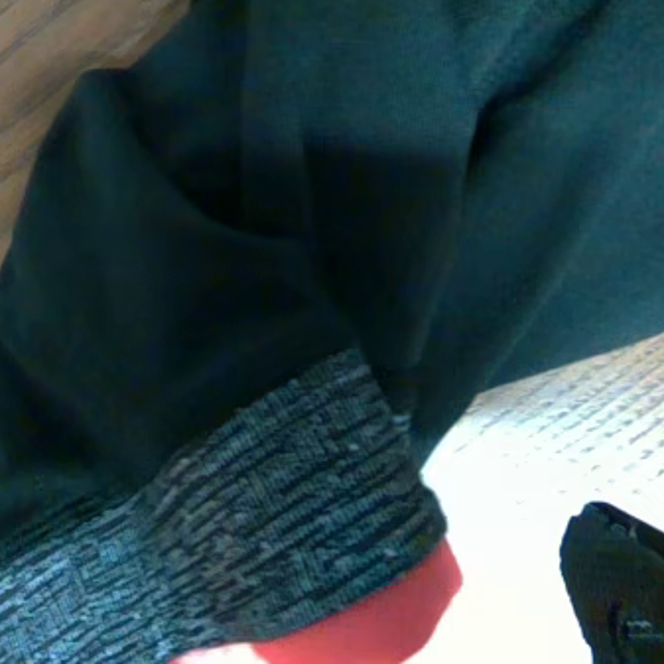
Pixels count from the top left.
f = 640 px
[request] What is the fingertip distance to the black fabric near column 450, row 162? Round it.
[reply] 9 centimeters, roughly.
